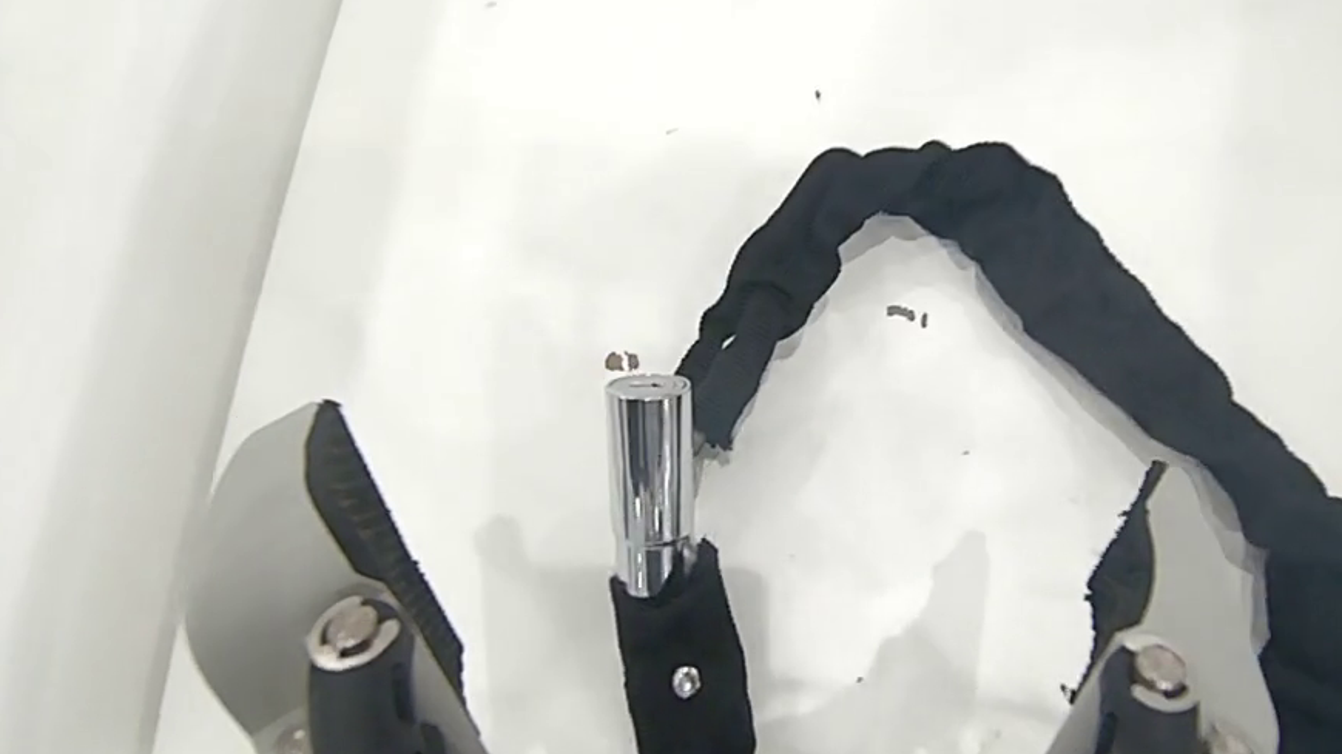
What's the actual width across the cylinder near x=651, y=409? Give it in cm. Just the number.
1.8
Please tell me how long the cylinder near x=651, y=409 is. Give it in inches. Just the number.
1.9
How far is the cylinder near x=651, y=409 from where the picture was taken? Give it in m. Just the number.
0.152
